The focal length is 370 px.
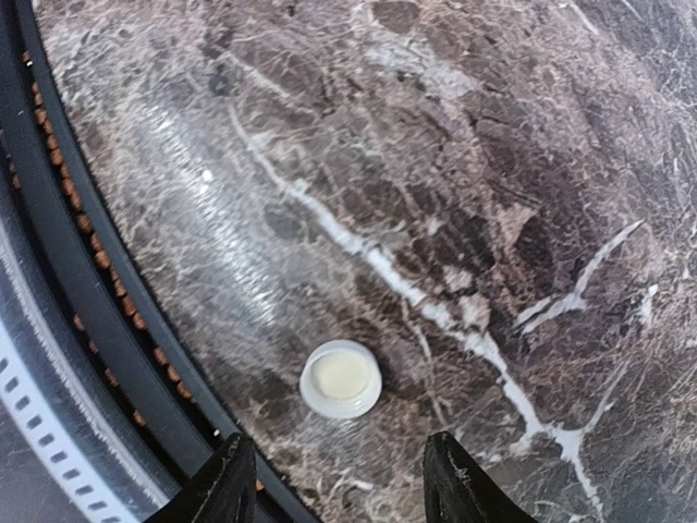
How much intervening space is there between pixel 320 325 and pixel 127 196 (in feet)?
0.280

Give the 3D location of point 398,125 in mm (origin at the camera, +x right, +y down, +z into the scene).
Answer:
(20, -45, 117)

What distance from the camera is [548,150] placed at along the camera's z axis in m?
0.117

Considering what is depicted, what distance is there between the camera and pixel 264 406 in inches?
5.14

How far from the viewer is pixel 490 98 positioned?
0.378 feet

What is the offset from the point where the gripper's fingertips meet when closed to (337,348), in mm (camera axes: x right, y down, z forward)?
(-1, -23, 30)

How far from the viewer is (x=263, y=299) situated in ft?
0.412

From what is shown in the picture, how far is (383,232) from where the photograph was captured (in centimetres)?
12.2

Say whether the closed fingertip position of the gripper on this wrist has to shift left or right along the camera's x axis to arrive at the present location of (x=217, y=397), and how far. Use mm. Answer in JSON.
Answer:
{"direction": "left", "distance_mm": 46}

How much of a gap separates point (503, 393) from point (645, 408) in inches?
3.40

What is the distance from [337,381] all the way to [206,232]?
0.225 feet

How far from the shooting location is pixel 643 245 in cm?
11.9

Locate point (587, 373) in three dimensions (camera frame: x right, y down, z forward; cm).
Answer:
(10.3, 4.6, 12.6)

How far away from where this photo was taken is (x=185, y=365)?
12.9cm

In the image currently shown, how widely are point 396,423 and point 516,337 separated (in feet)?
0.180

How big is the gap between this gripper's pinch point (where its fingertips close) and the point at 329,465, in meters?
0.049

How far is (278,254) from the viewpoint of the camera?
123 millimetres

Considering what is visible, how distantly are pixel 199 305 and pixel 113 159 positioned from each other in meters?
0.065

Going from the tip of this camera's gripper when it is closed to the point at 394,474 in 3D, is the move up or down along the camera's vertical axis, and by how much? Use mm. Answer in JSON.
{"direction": "down", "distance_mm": 33}

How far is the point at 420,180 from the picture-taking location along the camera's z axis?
119 mm

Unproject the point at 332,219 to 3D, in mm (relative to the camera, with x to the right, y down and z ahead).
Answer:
(-2, -14, 122)

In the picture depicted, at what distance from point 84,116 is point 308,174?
98mm

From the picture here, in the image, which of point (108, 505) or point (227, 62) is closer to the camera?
point (227, 62)
